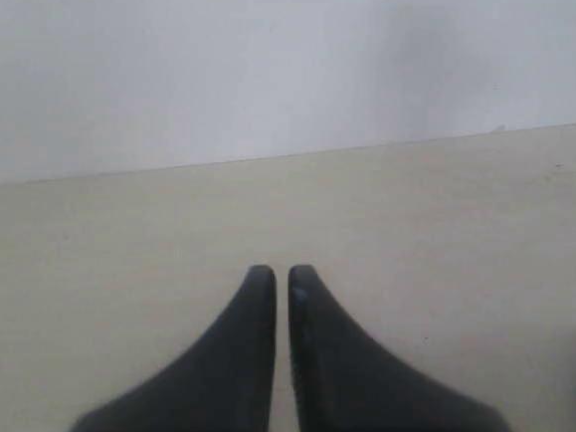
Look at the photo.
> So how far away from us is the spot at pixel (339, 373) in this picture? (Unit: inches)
The spot at pixel (339, 373) lies at roughly 2.7 inches from the camera.
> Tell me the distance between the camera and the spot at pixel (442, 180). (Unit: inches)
The depth of the spot at pixel (442, 180) is 23.1 inches.
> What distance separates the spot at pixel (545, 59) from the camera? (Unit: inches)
Along the camera's viewing axis, the spot at pixel (545, 59) is 24.1 inches out.
